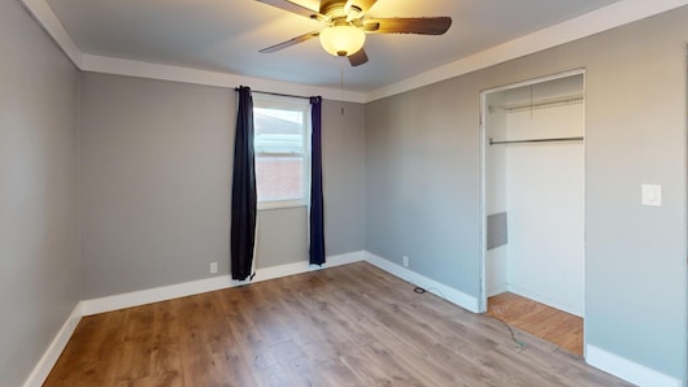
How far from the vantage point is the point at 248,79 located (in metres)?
3.76

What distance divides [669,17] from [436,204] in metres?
2.20

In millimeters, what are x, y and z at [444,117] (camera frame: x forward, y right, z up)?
(3509, 1059, 808)

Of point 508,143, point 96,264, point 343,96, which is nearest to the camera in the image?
point 96,264

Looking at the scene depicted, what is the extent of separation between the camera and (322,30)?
1819 millimetres

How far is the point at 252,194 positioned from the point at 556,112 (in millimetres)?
3302

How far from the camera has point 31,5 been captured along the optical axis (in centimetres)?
183

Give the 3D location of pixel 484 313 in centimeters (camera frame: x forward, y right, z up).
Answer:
(322, 135, -116)

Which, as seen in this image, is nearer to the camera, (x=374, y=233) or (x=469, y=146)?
(x=469, y=146)

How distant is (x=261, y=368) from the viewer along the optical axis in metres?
2.28

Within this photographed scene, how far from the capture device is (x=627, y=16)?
7.16 feet

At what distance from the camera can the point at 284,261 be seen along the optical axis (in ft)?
13.7

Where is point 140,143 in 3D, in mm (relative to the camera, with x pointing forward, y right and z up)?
(3219, -2084, 511)

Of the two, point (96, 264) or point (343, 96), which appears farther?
point (343, 96)

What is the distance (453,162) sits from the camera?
3433 millimetres

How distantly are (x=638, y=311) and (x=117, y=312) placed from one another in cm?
425

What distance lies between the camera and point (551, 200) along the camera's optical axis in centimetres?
342

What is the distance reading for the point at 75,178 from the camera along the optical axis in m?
2.88

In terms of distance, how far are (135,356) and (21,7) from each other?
2.38m

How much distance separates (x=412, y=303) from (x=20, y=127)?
3410mm

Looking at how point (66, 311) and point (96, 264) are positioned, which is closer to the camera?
point (66, 311)

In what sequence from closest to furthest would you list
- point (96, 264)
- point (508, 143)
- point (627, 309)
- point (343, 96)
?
point (627, 309), point (96, 264), point (508, 143), point (343, 96)

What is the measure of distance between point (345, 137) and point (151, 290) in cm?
303
